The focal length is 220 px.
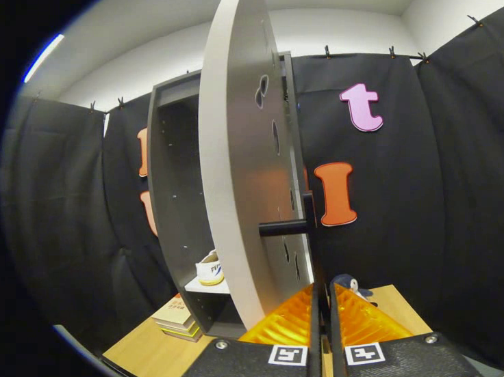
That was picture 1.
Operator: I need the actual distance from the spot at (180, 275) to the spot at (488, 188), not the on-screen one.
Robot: Roughly 1.200 metres.
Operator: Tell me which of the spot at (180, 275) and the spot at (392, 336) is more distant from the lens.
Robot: the spot at (180, 275)
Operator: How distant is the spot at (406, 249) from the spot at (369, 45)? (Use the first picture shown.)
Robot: Estimated: 1.665 metres.
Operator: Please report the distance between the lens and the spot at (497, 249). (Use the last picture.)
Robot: 0.460 metres, roughly.
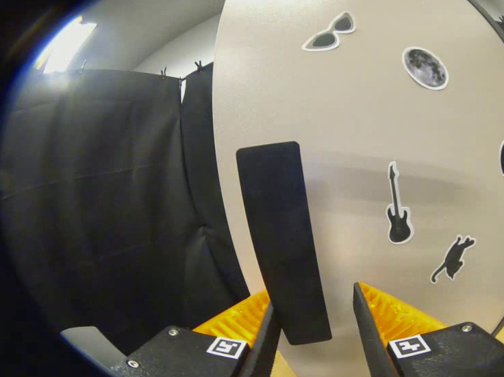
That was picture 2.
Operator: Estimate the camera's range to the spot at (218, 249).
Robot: I'd estimate 1.186 metres.
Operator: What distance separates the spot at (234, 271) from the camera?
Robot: Depth: 1.190 metres.
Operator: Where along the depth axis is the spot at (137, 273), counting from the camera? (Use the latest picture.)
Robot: Roughly 0.967 metres from the viewpoint.
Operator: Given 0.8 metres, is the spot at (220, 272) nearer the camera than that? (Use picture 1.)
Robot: yes
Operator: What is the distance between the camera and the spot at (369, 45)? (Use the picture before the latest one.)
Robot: 1.199 metres, roughly.
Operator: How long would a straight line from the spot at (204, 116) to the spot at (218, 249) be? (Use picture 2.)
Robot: I'd say 0.813 metres.
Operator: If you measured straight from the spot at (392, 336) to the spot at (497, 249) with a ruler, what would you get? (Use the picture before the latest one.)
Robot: 1.029 metres or so.
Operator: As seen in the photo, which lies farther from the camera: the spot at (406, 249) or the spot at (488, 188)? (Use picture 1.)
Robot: I think the spot at (406, 249).
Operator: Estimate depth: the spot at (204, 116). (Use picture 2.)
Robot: The spot at (204, 116) sits about 1.148 metres away.
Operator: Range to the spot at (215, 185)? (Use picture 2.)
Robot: Roughly 1.163 metres.
